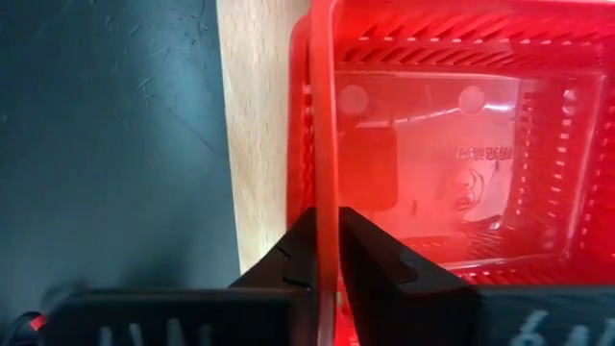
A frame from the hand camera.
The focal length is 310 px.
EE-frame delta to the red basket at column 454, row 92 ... Right 0.06 meters, up 0.04 meters, forward 0.07 meters
